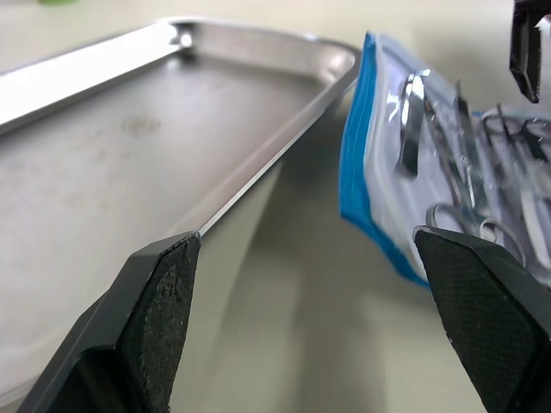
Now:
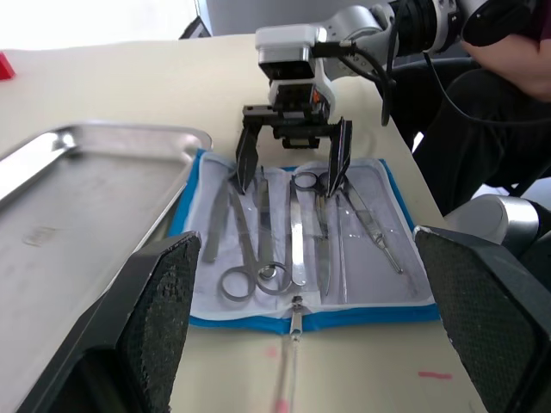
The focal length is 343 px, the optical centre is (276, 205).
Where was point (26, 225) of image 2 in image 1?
[127, 115]
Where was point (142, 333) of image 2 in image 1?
on the gripper
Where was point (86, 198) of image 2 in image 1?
[198, 100]
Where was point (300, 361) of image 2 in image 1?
hidden
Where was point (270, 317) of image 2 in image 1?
hidden
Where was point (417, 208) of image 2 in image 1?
out of view
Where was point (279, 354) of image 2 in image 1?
hidden
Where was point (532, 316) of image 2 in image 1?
on the gripper
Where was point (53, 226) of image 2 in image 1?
[157, 121]
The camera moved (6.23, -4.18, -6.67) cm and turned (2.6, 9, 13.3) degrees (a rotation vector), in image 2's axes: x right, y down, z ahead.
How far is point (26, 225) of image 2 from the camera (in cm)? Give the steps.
Same point in image 1: (127, 115)
Lens distortion: small
Without the rotation = (127, 115) rotated by (-2.6, -9, -13.3) degrees = (43, 170)
Parallax in y = 170 − 225 = -55 px
Pixels from centre = 170 − 205 = -35 px
Depth = (focal length × move down − pixels from centre × move ahead) / parallax = (343 × (-4.18) − (-35) × (-6.67)) / (-55) = (-1433.74 − 233.45) / (-55) = -1667.19 / (-55) = 30.3 cm
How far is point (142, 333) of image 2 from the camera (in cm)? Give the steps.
Same point in image 1: it moves with the camera, so can't triangulate
Estimated depth ≈ 6.3 cm
